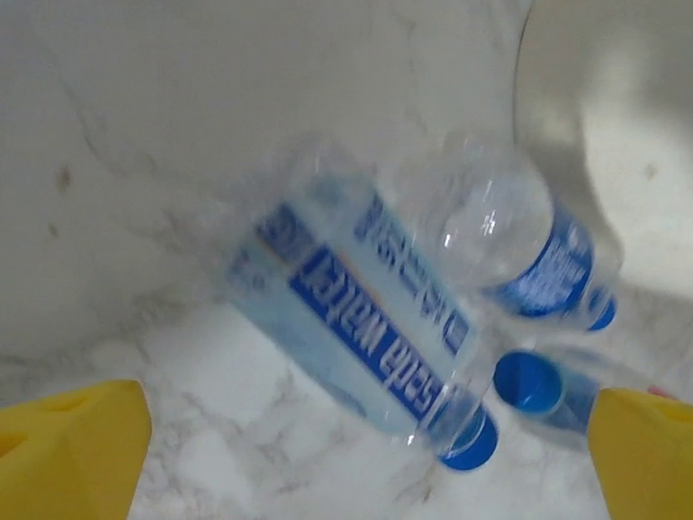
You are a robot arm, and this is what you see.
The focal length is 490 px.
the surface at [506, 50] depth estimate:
257 millimeters
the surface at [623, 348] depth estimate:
368 millimeters
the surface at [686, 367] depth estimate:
440 millimeters
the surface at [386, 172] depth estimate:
222 millimeters
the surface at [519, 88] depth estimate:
260 millimeters
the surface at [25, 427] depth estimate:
72 millimeters
